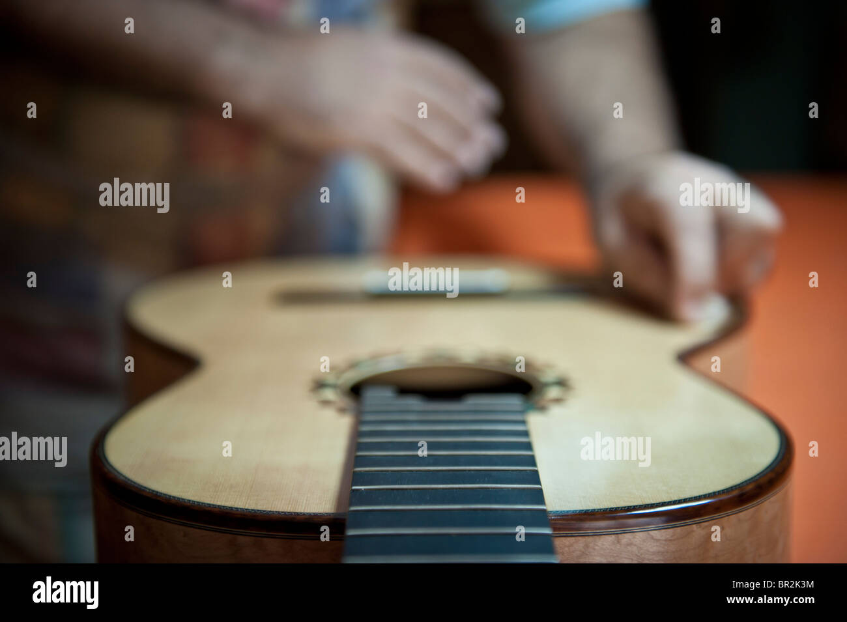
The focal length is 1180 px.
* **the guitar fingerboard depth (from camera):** 44 cm
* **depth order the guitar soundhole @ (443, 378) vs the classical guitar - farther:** The guitar soundhole
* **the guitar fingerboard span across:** 6 cm
